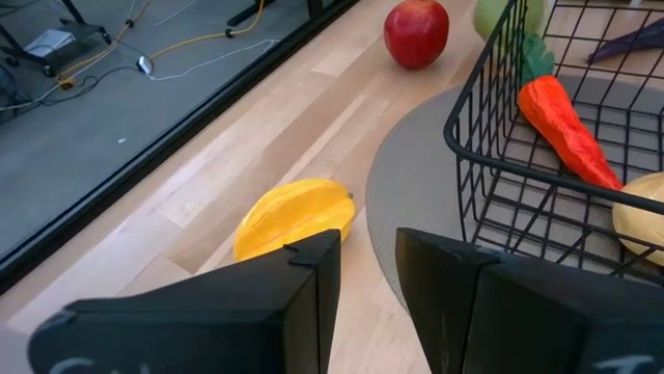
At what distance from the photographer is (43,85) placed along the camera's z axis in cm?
228.2

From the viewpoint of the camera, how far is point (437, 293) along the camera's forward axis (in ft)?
0.249

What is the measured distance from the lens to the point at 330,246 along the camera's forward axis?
8.4 cm

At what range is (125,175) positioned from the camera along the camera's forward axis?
367 millimetres

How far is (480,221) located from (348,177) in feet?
0.455

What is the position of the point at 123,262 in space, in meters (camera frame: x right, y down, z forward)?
(-0.204, 0.069, 0.321)

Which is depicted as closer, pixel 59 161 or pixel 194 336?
pixel 194 336

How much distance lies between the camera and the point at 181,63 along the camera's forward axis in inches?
94.78

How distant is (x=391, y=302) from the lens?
0.901 feet

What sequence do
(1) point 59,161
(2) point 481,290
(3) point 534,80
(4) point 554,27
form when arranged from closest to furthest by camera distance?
(2) point 481,290, (3) point 534,80, (4) point 554,27, (1) point 59,161

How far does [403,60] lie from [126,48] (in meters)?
2.977

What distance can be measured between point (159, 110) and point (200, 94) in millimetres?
267

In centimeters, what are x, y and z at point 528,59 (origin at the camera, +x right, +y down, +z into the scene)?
(20.1, -13.6, 34.6)

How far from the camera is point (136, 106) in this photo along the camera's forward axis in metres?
2.094

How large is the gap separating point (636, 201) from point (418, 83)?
0.334 meters

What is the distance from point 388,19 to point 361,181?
0.689 feet

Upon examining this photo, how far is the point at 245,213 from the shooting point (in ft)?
1.150

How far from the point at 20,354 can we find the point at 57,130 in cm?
229.2

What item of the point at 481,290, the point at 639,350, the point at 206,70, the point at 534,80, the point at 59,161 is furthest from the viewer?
the point at 206,70

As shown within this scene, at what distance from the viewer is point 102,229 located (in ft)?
1.142

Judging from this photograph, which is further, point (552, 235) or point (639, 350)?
point (552, 235)

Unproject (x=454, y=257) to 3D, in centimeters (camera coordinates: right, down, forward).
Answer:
(2.4, 1.3, 6.7)

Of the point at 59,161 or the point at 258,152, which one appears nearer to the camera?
the point at 258,152
